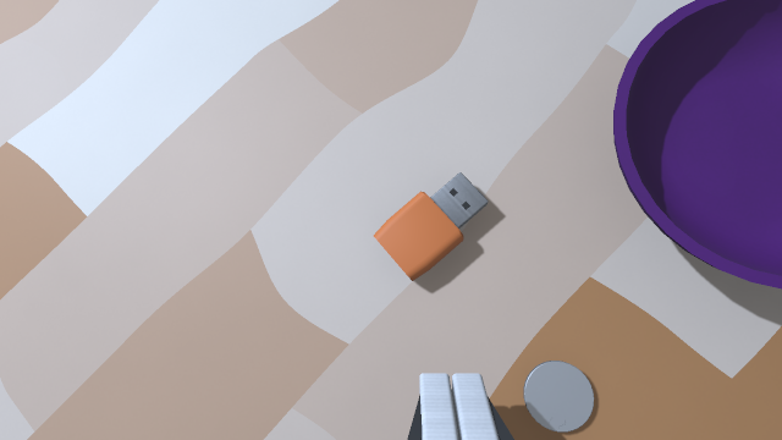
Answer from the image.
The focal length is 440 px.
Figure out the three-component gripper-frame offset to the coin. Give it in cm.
right 3.0 cm, down 0.7 cm, forward 0.9 cm
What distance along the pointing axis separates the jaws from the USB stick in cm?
2.6 cm
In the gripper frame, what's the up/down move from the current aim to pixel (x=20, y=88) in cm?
up 7.3 cm
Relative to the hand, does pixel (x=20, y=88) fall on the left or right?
left
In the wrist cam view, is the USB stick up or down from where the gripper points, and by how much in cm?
up 3.5 cm
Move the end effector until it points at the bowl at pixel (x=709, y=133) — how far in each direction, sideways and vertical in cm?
right 7.4 cm, up 6.0 cm
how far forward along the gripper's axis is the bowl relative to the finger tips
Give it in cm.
3.6 cm
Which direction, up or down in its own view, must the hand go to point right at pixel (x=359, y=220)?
up
